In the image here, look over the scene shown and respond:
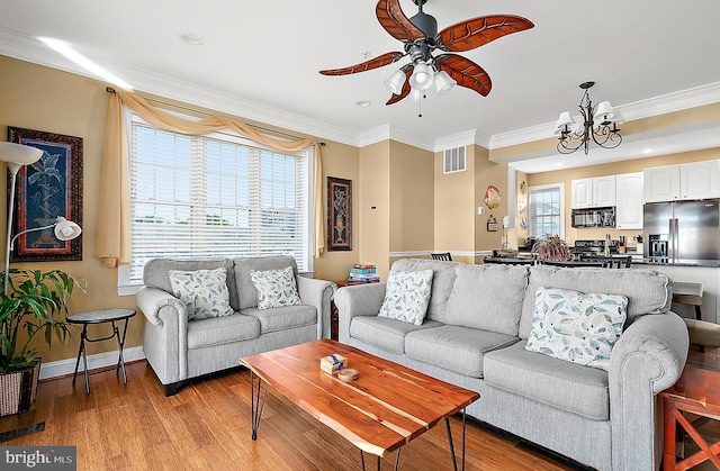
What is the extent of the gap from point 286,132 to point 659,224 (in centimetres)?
657

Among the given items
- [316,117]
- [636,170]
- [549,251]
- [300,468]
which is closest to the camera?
[300,468]

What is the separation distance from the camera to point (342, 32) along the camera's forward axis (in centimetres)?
275

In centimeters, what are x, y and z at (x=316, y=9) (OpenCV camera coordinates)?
(-30, -157, 247)

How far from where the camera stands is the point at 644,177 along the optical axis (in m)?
6.69

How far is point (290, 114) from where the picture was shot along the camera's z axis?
4516 mm

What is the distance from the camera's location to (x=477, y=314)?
2678 millimetres

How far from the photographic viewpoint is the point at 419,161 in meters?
5.52

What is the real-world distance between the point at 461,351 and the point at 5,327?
326 cm

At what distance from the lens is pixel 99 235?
3166 millimetres

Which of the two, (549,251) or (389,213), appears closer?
(549,251)

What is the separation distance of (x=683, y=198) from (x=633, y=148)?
48.8 inches

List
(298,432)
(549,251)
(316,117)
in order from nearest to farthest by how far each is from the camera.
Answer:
(298,432) → (549,251) → (316,117)

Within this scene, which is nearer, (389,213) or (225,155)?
(225,155)

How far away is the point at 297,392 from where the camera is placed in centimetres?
163

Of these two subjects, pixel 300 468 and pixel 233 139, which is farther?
pixel 233 139

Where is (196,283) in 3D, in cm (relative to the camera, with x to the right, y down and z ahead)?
(-145, 43, 314)

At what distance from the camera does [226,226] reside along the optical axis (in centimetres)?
410

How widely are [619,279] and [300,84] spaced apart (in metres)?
3.24

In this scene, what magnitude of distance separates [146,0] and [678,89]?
498 centimetres

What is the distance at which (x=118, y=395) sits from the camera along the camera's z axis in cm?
265

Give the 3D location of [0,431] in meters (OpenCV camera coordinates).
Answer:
(-2.16, 1.18, 2.14)

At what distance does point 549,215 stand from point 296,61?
7164 millimetres
